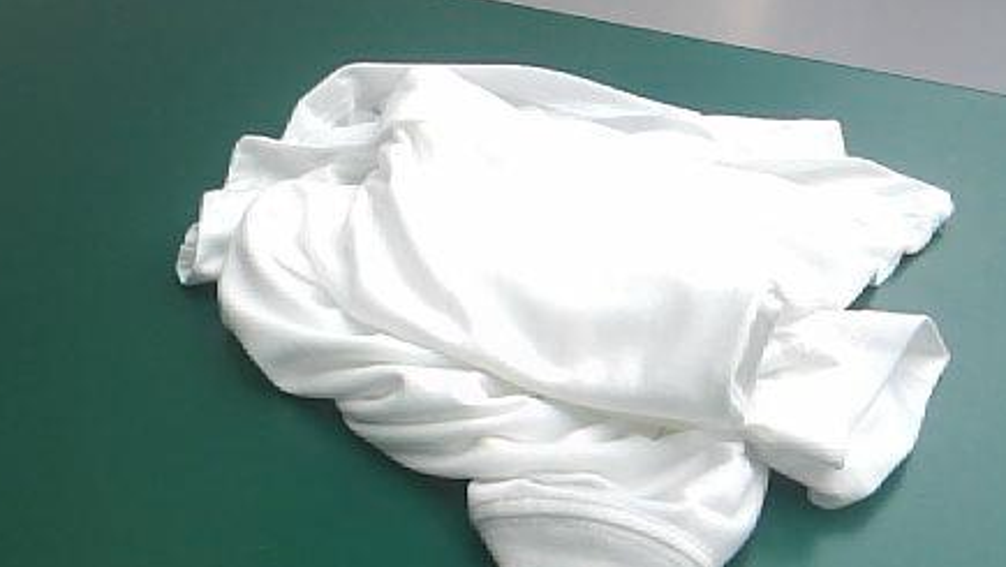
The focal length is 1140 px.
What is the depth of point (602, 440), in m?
0.407
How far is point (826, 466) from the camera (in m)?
0.388
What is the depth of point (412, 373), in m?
0.426
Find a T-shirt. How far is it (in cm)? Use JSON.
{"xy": [551, 327], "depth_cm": 45.1}
